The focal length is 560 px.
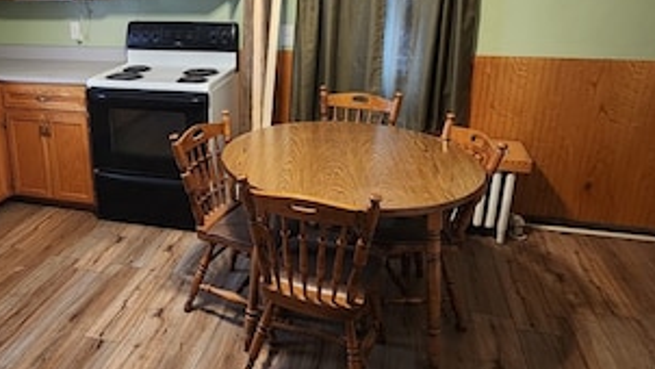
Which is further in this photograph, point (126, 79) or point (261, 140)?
point (126, 79)

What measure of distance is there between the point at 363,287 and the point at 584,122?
2.04 metres

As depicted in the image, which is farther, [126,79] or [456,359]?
[126,79]

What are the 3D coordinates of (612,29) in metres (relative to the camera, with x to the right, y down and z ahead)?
(1.43, -0.83, 3.31)

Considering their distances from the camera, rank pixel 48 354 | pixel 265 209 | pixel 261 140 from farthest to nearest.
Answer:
1. pixel 261 140
2. pixel 48 354
3. pixel 265 209

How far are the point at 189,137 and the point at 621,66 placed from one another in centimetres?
236

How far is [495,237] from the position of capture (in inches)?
138

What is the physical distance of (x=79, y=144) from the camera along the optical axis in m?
3.17

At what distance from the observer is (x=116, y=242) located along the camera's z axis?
3.06m

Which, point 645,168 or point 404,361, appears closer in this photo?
point 404,361

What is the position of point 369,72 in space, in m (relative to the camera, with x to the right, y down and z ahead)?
(0.21, -0.67, 3.40)

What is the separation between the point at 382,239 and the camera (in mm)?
2262

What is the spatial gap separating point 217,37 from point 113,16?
76 cm

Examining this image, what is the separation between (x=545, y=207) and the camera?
3666mm

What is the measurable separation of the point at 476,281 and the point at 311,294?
131 cm

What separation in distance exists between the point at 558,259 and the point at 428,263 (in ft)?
4.50

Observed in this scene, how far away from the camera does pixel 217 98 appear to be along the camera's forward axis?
3153 mm

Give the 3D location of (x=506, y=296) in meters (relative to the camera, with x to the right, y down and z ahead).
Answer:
(0.79, 0.51, 2.93)

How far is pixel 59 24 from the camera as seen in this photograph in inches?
139

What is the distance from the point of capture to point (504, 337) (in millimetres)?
2626

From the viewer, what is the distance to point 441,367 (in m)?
2.40

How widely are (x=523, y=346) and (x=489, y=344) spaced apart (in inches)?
5.2

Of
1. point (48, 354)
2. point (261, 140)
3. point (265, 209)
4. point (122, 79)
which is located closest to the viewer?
point (265, 209)
